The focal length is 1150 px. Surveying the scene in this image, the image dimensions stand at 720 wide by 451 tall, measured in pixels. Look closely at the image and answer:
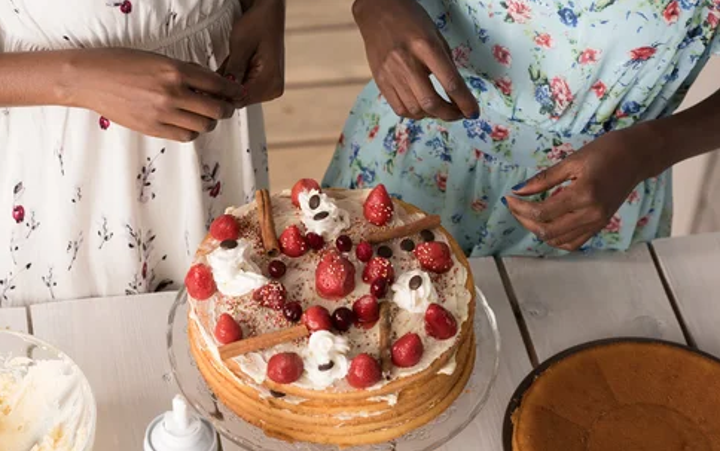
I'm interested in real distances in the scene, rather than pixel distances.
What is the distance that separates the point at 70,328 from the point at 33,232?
0.74 ft

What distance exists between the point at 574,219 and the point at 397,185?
1.35 ft

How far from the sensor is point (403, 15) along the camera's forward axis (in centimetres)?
151

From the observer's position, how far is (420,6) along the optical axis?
155 centimetres

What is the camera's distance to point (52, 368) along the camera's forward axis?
4.42 feet

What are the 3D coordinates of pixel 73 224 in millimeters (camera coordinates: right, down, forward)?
(-403, -2, 1615)

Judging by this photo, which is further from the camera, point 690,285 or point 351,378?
point 690,285

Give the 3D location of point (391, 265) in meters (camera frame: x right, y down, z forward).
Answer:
(0.04, 0.05, 1.35)

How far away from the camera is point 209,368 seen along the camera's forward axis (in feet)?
4.28

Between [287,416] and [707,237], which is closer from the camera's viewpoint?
[287,416]

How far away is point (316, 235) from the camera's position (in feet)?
4.53

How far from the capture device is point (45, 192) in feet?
5.25

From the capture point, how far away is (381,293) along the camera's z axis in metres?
1.32

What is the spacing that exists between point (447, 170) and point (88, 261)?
553 millimetres

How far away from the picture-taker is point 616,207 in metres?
1.48

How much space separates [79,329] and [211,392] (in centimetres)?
23

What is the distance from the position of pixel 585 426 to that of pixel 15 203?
0.83 meters

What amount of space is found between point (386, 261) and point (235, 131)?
459mm

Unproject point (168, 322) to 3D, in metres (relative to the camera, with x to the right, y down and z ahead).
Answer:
(-0.23, 0.12, 1.40)

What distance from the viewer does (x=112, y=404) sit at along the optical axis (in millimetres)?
1364

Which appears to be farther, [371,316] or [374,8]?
[374,8]

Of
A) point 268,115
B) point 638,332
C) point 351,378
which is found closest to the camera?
point 351,378

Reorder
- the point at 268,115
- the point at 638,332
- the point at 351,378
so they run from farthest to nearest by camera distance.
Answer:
the point at 268,115
the point at 638,332
the point at 351,378
